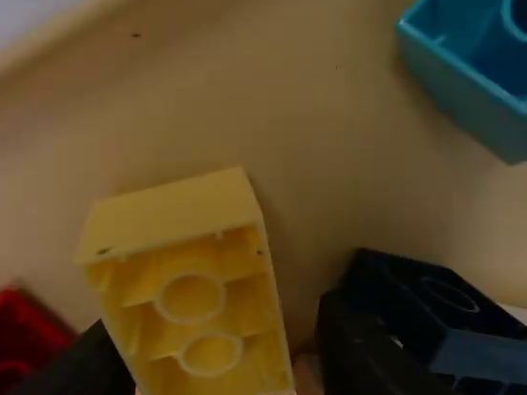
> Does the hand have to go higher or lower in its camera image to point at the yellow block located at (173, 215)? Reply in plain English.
Up, in the image.
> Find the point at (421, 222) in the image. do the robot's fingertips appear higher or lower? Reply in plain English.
In the image, the robot's fingertips appear lower than the point at (421, 222).
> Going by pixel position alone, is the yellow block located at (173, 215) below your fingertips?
No.
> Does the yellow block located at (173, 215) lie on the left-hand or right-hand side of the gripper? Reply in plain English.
The answer is left.
